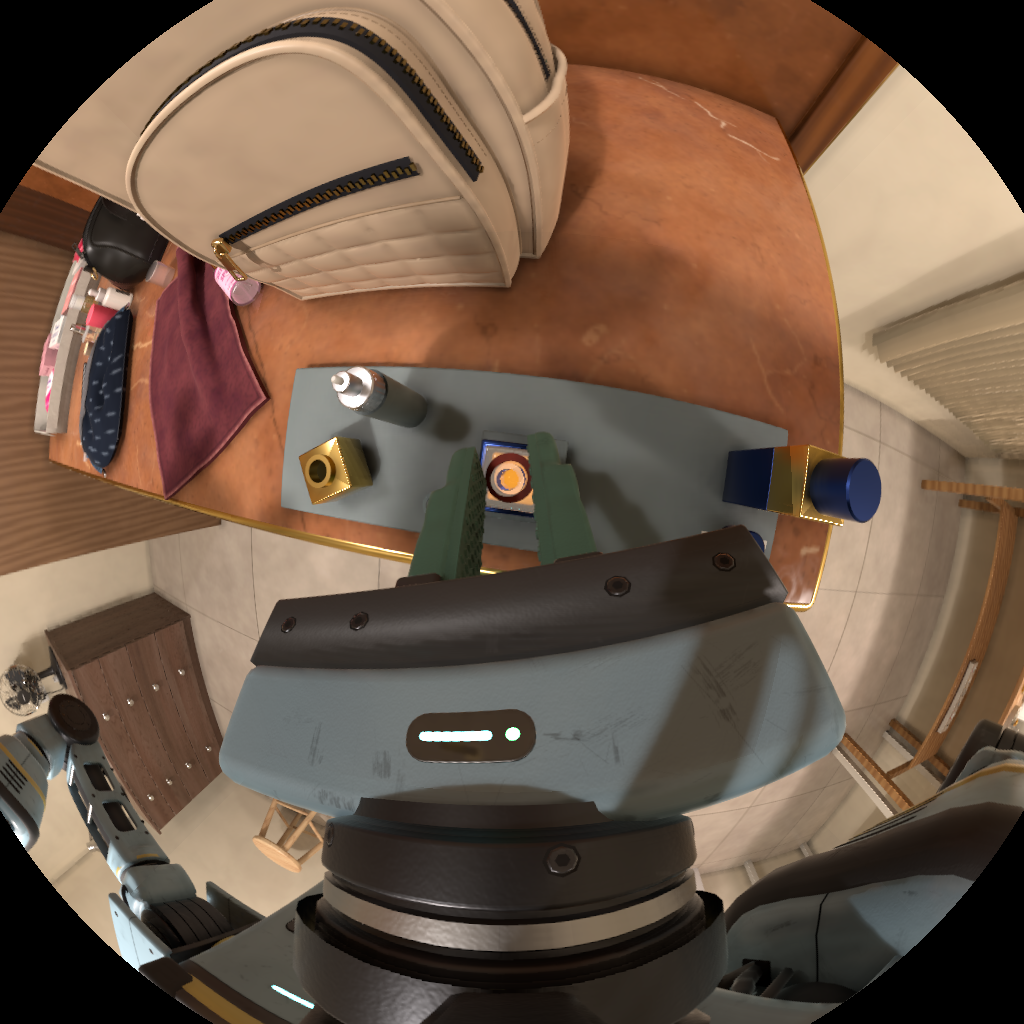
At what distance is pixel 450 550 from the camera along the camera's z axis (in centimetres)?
9.7

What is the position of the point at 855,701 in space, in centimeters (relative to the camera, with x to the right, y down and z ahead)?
(164.4, 90.7, 96.0)

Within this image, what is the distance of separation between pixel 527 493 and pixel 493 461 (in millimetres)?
20

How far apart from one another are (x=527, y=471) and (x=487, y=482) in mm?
18

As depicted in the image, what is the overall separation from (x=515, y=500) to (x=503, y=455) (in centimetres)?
2.0

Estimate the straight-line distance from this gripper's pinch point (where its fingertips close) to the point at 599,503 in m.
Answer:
0.088

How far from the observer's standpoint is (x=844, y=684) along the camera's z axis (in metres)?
0.961

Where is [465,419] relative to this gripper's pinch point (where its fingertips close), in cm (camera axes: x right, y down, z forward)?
(-2.7, -3.6, 6.7)

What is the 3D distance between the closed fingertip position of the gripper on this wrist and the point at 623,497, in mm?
96

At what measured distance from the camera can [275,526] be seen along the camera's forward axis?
256mm

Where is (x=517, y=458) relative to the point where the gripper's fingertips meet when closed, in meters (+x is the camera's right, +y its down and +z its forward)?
(0.005, -0.001, 0.001)

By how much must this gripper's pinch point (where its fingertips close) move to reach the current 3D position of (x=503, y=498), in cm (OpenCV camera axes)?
(-0.1, 1.6, 0.3)

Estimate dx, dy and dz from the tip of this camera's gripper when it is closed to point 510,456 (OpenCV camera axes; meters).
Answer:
(0.002, -0.002, 0.001)

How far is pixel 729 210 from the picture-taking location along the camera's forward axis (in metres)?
0.186

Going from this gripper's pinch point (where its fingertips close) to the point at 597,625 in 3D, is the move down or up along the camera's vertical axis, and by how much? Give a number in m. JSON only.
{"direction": "down", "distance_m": 0.040}

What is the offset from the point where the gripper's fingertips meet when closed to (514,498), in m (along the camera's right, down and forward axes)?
(0.004, 0.016, 0.003)

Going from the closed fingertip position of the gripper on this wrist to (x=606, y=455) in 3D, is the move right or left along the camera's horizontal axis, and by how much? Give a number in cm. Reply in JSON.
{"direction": "right", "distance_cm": 6.0}

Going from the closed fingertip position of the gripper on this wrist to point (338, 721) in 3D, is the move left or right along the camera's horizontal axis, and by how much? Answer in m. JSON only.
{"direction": "left", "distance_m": 0.026}

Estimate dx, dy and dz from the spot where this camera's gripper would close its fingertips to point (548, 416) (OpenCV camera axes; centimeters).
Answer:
(2.5, -3.6, 6.2)

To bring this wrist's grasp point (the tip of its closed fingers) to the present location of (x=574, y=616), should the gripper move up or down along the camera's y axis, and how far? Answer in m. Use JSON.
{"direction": "down", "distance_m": 0.039}
